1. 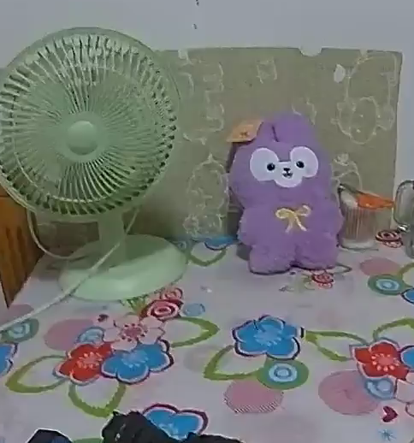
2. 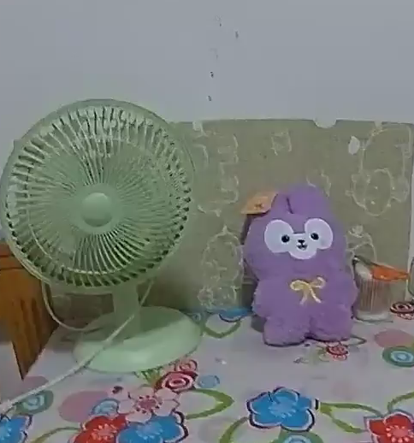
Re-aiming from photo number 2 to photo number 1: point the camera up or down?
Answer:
down
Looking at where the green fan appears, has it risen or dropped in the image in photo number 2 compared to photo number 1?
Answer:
dropped
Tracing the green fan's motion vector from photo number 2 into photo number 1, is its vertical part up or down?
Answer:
up
